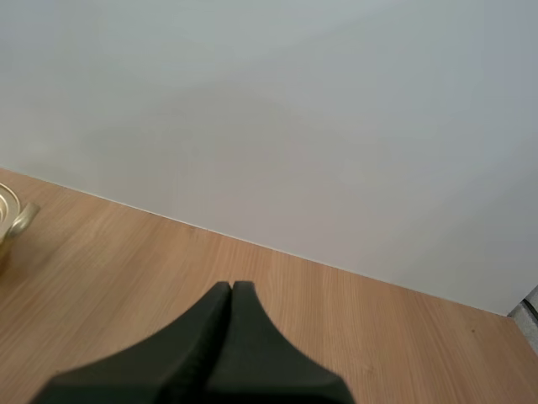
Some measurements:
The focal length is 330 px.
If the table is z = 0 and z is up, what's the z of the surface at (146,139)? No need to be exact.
Its height is 5 inches.

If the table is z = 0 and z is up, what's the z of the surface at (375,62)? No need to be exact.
It's 12 inches up.

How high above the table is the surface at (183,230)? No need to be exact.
It's 0 inches up.

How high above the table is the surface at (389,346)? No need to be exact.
It's 0 inches up.

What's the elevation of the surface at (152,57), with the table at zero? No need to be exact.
Its height is 9 inches.

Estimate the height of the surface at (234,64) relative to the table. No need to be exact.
Its height is 10 inches.

